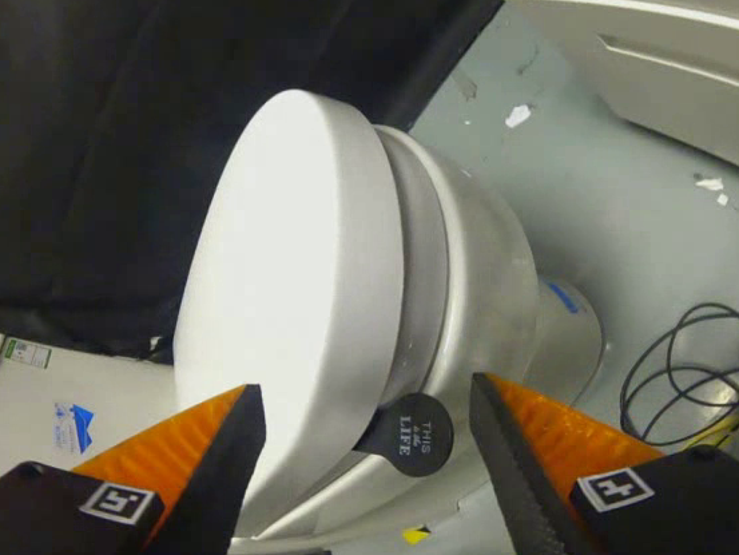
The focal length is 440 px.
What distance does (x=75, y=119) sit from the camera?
2.349ft

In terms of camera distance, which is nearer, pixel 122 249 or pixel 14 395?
pixel 14 395

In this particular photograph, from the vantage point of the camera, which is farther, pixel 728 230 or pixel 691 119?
pixel 728 230

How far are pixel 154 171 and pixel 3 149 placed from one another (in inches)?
15.29

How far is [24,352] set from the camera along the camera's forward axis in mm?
467

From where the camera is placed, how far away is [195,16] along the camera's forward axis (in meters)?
0.662

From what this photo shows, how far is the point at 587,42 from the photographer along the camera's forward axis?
1.135ft

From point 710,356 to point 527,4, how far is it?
0.546m

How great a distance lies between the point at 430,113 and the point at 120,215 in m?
0.805

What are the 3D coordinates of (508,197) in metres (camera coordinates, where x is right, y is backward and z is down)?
(0.250, -0.743, -0.159)

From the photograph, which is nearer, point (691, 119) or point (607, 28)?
point (607, 28)

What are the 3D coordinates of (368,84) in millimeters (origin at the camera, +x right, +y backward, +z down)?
(-2, -937, -516)

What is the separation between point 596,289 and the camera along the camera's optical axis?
602mm

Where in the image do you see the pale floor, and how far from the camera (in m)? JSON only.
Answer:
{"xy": [632, 213], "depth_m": 0.568}

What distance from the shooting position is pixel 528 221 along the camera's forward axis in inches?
27.89

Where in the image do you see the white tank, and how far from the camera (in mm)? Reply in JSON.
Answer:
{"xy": [31, 400], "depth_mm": 415}

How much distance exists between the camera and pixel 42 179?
0.781 meters

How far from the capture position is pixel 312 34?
78.6cm

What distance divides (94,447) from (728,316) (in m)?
0.813
